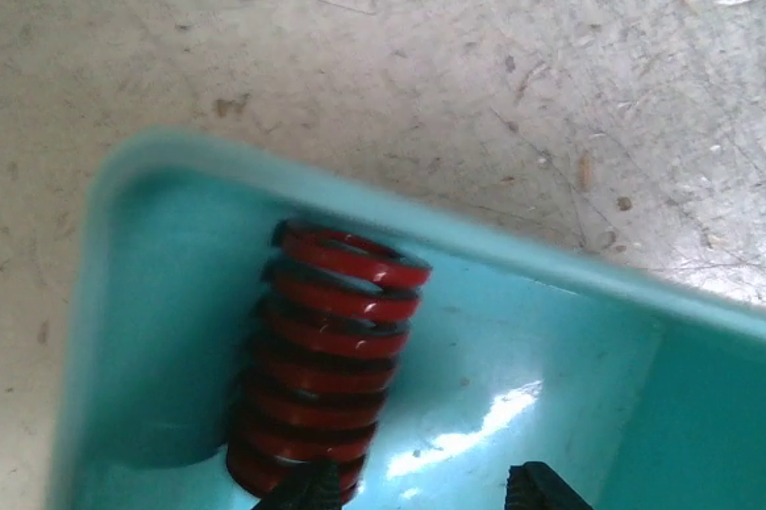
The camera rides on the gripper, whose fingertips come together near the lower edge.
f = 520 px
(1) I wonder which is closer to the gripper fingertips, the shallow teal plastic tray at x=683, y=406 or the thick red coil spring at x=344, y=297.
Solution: the thick red coil spring
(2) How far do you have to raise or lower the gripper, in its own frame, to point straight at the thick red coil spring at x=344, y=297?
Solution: up: 33 mm
